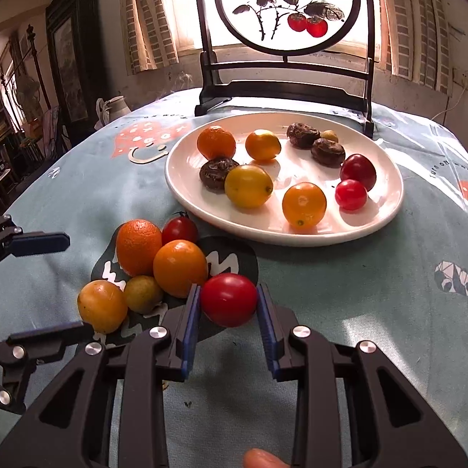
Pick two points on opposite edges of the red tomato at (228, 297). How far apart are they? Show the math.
Physical size ≈ 3.0 cm
Edges: (225, 327), (231, 272)
Size in pixels = √((231 − 225)² + (327 − 272)²) = 55 px
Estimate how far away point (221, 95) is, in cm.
43.5
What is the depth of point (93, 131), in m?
1.261
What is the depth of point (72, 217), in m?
0.231
